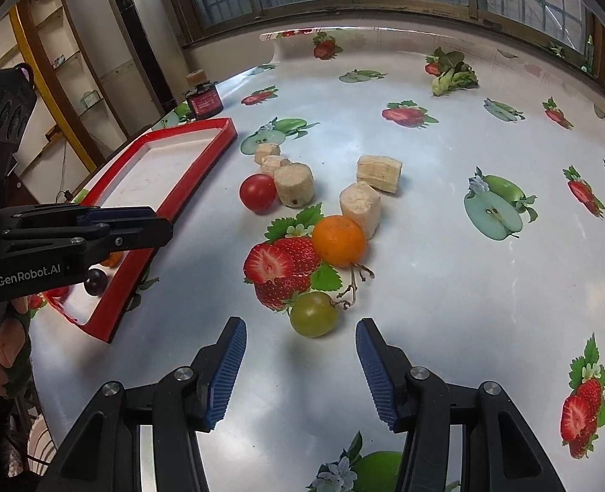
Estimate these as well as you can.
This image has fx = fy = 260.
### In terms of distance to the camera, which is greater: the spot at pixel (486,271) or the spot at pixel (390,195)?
The spot at pixel (390,195)

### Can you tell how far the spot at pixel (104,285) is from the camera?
7.9 in

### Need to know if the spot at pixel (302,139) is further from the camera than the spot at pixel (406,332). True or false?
True

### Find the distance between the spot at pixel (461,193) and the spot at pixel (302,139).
7.3 in

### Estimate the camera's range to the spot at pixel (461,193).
7.9 in

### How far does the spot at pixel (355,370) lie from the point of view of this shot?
5.4 in

